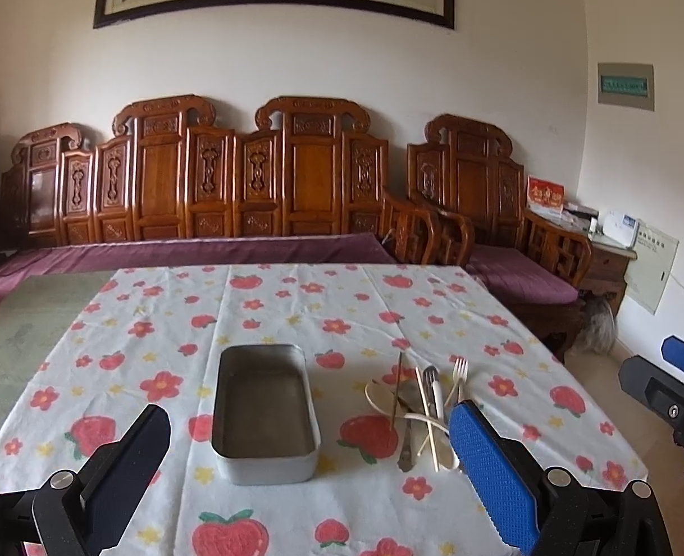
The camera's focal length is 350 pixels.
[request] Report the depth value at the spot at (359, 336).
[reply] Roughly 642mm from the viewpoint.
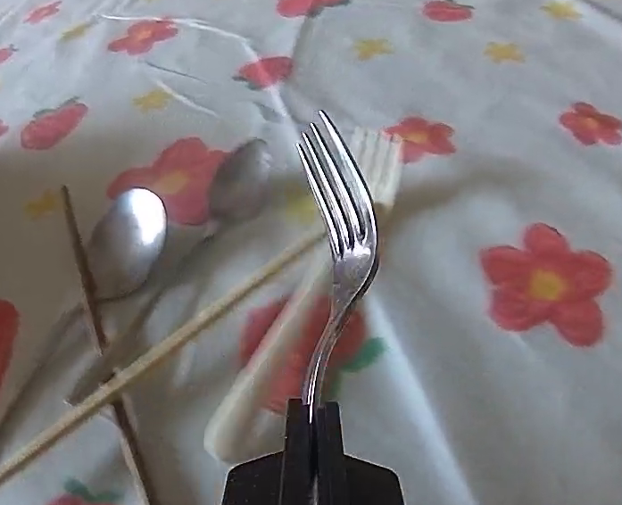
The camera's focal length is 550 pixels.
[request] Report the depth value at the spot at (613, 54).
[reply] Roughly 297mm from the viewpoint.
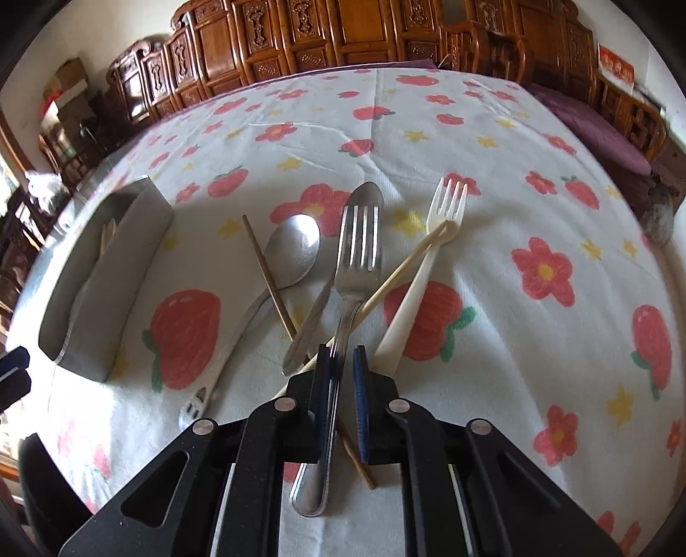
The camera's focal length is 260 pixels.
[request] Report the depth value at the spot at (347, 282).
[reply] Roughly 153mm from the viewpoint.
